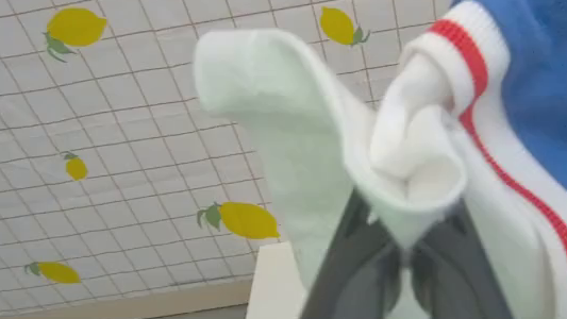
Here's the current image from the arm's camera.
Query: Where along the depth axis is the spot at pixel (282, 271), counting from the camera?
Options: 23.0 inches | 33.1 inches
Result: 33.1 inches
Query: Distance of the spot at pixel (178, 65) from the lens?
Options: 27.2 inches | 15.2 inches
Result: 27.2 inches
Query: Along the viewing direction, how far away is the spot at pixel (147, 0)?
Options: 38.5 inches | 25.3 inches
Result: 25.3 inches
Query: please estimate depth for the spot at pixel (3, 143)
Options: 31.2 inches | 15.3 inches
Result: 31.2 inches
